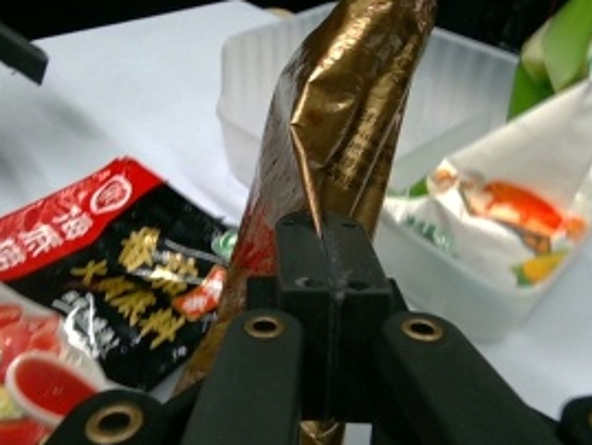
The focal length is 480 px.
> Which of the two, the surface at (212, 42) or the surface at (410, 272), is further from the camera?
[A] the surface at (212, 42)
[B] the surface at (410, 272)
A
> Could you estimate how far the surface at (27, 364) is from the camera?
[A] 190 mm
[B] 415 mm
A
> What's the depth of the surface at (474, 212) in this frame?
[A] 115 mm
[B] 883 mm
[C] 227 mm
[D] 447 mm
C
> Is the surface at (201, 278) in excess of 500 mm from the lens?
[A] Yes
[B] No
B
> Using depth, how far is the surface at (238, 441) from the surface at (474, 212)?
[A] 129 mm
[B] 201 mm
B
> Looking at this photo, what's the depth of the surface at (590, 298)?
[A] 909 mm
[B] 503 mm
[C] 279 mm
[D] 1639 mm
C
